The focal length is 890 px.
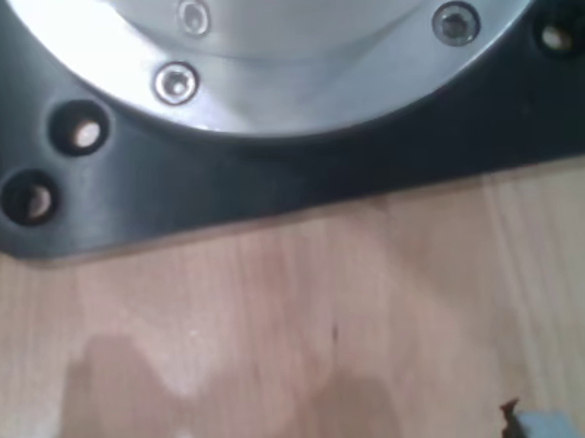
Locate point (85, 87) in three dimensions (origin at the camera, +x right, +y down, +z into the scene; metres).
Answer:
(-0.042, -0.027, 0.178)

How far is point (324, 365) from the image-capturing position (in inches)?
6.92

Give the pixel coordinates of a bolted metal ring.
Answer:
(271,60)

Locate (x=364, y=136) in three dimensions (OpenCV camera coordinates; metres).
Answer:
(0.014, -0.016, 0.175)

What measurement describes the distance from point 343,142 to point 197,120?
0.029 m

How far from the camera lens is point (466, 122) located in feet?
0.572

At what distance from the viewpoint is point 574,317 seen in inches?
6.88

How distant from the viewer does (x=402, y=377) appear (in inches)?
6.89

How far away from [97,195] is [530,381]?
91 millimetres

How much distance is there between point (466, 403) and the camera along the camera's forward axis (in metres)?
0.174

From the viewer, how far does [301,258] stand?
0.178 meters

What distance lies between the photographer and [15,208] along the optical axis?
179 mm

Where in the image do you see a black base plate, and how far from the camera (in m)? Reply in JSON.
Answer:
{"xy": [271, 154], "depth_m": 0.175}

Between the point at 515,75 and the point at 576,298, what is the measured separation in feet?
0.146

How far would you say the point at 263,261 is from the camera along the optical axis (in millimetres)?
179

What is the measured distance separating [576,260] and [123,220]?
8.8 cm
